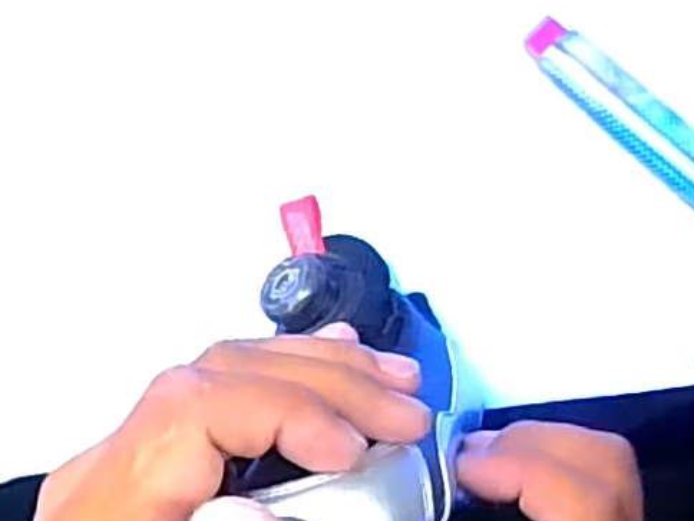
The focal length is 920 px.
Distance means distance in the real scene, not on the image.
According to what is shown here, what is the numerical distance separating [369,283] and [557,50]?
0.524ft

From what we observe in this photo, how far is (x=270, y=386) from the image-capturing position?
220 mm

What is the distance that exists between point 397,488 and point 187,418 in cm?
6.1

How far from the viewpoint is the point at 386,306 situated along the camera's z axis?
30.2 cm

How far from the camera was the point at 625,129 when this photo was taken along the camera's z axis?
0.392m

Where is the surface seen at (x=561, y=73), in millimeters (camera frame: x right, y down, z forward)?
(93, -80, 399)

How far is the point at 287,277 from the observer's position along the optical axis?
0.302 meters

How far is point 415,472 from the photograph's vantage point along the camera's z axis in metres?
0.243

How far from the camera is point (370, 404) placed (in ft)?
0.786

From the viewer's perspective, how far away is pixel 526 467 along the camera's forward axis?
0.265m

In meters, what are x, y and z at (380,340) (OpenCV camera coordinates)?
(0.011, 0.026, 0.297)

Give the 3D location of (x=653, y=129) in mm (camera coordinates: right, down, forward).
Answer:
(131, -56, 388)

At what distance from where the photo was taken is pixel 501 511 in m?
0.265

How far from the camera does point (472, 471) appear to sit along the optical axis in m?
0.269
